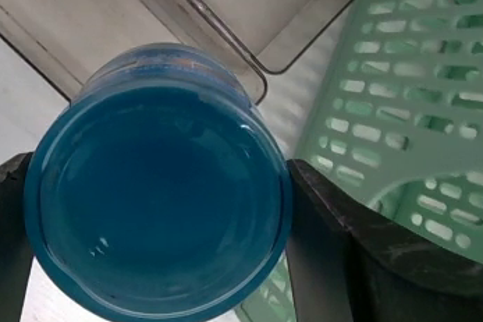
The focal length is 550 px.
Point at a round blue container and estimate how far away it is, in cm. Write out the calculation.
Location: (159, 183)
Opposite edges: (64, 113), (263, 278)
Size in pixels = √((263 − 64)² + (278 − 113)²) = 259 px
Actual size ≈ 6.3 cm
Depth = focal length × actual size / size in pixels = 550 × 6.3 / 259 = 13.4 cm
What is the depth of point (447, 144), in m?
0.222
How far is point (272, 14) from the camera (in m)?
0.335
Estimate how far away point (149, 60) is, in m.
0.153
